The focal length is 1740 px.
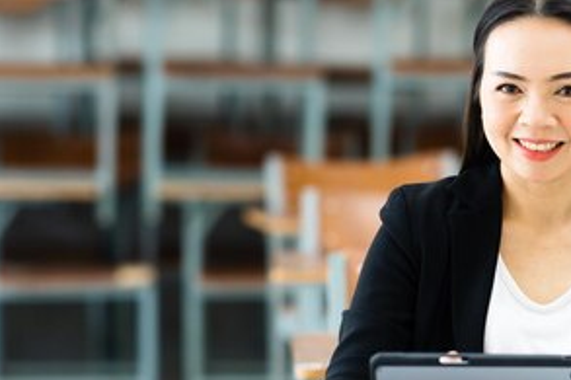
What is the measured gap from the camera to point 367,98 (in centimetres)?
730

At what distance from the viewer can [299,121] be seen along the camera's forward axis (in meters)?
7.33

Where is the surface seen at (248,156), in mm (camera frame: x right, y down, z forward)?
(-141, -126, 6656)

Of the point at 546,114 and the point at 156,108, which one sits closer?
the point at 546,114

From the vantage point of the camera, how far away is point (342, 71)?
674 centimetres

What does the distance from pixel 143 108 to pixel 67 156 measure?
779mm

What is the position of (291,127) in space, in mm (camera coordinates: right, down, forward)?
(25, -261, 7321)

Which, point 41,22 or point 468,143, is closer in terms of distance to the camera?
point 468,143

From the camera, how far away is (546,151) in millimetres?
1979

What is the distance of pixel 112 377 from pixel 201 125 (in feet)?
4.60

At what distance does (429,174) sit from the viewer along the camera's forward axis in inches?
182

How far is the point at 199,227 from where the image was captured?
6.20 m

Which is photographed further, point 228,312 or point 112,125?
point 228,312

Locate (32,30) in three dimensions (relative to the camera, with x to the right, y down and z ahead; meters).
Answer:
(-1.06, -0.67, 7.32)

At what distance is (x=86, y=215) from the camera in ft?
23.7

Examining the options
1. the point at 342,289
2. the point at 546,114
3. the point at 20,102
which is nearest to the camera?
the point at 546,114

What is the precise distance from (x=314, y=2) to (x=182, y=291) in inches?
52.5

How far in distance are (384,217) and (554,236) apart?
8.0 inches

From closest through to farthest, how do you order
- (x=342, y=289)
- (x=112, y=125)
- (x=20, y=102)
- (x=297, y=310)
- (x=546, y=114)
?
(x=546, y=114)
(x=342, y=289)
(x=297, y=310)
(x=112, y=125)
(x=20, y=102)

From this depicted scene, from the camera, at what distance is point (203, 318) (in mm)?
7325

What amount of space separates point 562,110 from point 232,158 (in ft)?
15.6

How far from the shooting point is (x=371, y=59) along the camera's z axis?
7345 millimetres

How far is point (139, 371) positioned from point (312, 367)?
13.1 feet
